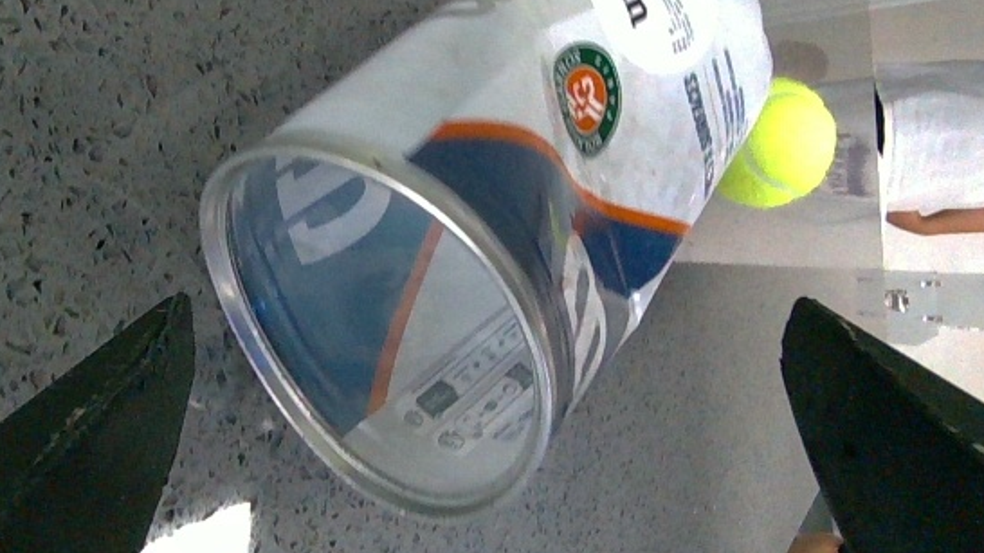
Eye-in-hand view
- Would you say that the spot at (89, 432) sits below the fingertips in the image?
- Yes.
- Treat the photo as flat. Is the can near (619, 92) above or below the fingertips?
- The can near (619, 92) appears above the fingertips in the photo.
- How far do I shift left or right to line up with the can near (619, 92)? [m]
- My estimate is 0.037m right.
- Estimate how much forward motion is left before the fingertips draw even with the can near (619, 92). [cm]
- About 7.1cm.
